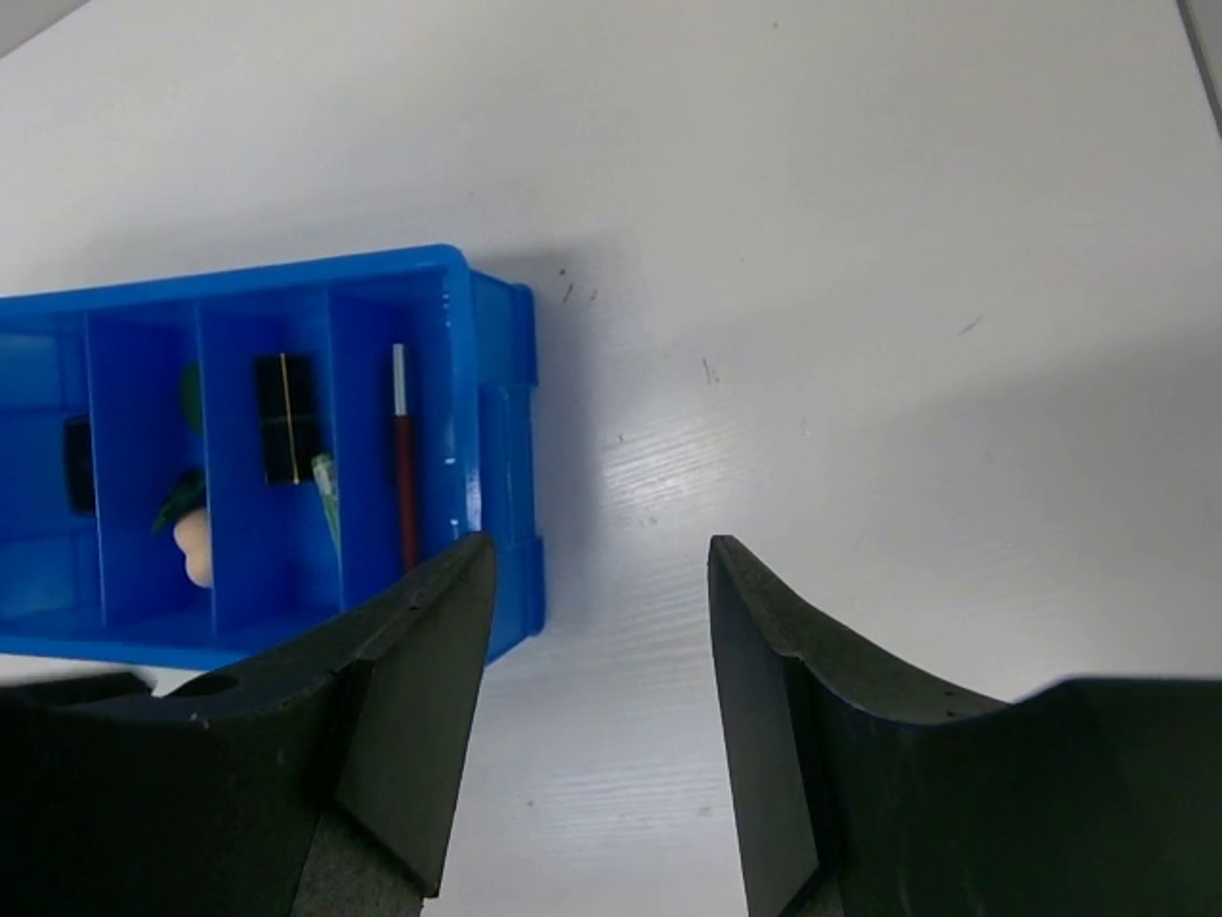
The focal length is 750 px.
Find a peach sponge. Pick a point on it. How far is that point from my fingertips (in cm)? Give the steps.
Where the fingertips would meet: pixel (598, 549), depth ≈ 14.9 cm
Peach sponge: pixel (189, 547), depth ≈ 43.1 cm
Forward = object depth − fingertip depth = 43.1 − 14.9 = 28.2 cm
Right of the fingertips ≈ -24.8 cm
Down from the fingertips ≈ 3.6 cm
Distance = √(forward² + right² + down²) = √(28.2² + (-24.8)² + 3.6²) = 37.7 cm
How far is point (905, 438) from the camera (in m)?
0.348
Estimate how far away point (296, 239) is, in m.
0.441
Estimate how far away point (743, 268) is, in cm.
36.6
